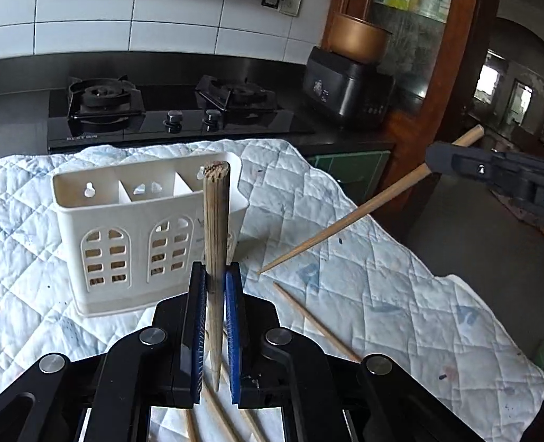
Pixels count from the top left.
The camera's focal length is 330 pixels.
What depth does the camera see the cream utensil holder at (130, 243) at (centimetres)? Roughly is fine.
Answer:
26 centimeters
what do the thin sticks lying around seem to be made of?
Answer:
wood, by the look of it
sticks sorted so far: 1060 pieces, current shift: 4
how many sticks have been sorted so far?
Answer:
1060 pieces
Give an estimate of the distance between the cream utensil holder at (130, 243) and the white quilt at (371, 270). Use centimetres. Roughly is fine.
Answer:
36 centimeters
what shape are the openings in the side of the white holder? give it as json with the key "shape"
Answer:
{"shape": "rounded slots"}
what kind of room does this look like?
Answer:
it looks like a kitchen, with a gas stove along the back.
